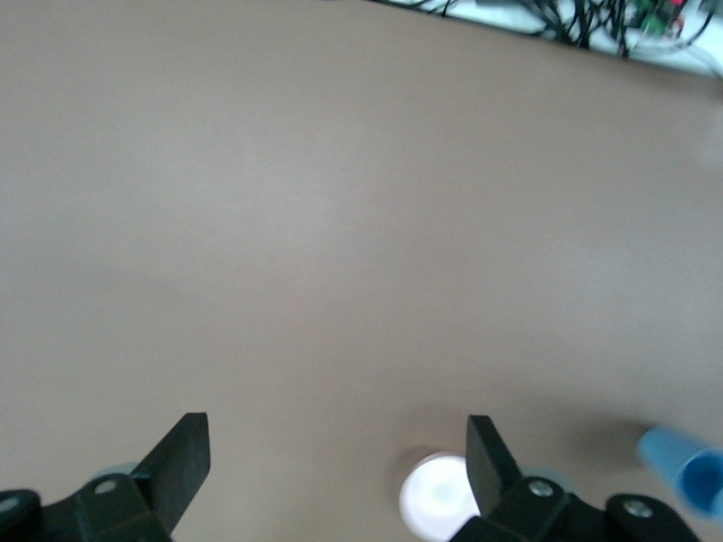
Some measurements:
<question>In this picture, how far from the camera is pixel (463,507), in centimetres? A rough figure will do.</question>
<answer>Approximately 62 centimetres.</answer>
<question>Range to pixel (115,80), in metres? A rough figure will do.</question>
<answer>Approximately 0.65 metres.</answer>
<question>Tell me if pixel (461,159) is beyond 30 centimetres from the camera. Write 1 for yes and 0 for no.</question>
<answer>1</answer>
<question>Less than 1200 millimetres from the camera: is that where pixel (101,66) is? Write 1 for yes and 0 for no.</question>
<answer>1</answer>
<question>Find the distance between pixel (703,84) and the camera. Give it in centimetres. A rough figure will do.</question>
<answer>Approximately 59 centimetres.</answer>
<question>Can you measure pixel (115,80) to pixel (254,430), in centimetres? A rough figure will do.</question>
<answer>Approximately 56 centimetres.</answer>
